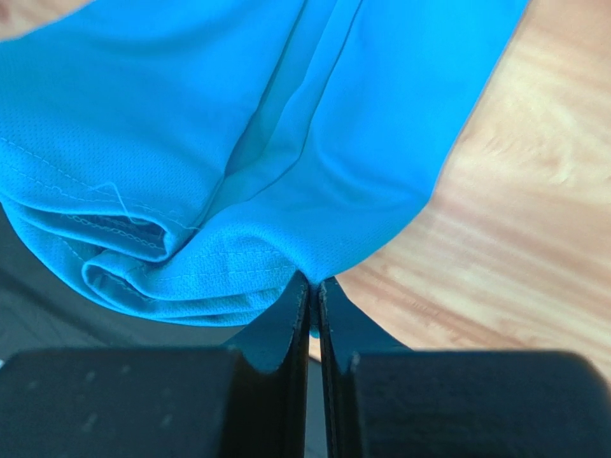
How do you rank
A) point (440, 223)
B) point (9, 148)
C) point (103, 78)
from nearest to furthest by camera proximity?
point (9, 148), point (103, 78), point (440, 223)

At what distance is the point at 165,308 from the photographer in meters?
0.163

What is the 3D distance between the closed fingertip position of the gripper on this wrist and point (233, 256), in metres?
0.031

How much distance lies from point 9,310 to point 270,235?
0.890 ft

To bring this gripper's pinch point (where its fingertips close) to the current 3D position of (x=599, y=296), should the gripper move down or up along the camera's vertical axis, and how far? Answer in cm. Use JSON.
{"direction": "down", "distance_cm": 2.2}

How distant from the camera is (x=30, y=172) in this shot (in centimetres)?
15.4

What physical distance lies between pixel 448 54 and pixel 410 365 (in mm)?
221

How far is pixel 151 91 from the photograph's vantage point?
8.31 inches

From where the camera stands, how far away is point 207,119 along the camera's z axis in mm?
220

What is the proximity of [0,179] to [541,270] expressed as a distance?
263 mm

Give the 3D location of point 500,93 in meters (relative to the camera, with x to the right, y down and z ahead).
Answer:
(0.108, -0.075, 0.221)

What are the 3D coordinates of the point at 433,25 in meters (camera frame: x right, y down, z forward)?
(0.068, -0.109, 0.215)

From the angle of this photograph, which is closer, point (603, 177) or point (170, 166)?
point (170, 166)

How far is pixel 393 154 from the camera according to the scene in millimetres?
225

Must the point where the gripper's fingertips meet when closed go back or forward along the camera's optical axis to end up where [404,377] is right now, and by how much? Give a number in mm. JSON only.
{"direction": "back", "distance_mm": 117}

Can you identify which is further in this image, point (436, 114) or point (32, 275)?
point (32, 275)

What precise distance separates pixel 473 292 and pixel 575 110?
0.377 ft

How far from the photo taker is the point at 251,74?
23.2cm

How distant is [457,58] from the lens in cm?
21.6

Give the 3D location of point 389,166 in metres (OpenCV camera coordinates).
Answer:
(0.047, -0.035, 0.226)

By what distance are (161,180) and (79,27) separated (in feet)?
0.375

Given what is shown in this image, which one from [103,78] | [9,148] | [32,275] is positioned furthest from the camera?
[32,275]

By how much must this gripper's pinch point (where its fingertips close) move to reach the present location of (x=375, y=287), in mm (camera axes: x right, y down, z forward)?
(39, 19, 103)

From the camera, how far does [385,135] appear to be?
22.4 centimetres

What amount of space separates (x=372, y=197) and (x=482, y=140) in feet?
0.234

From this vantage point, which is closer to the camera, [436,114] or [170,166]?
[170,166]

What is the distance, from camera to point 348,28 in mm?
223
